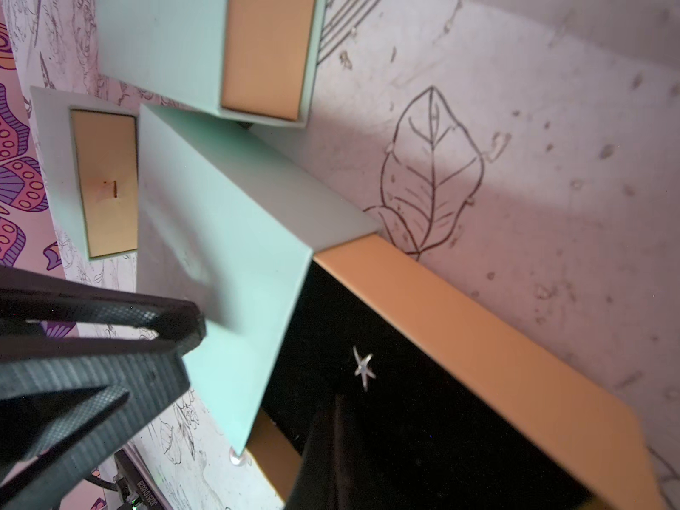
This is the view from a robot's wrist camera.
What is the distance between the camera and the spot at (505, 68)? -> 67 mm from the camera.
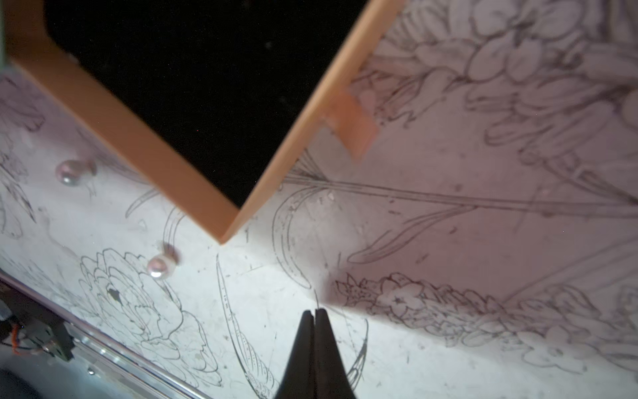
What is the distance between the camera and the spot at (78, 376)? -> 294 mm from the camera.
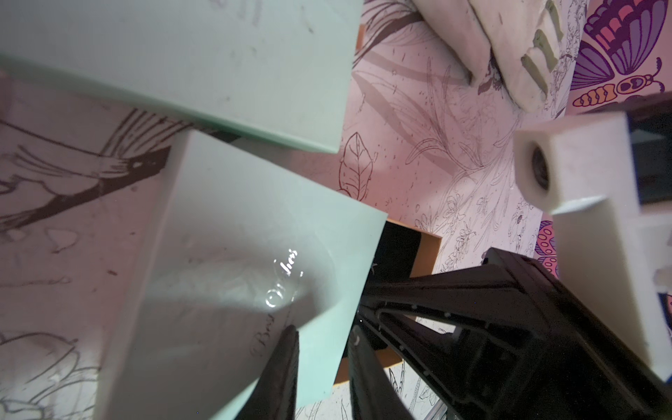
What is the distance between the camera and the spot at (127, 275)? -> 88 mm from the camera.
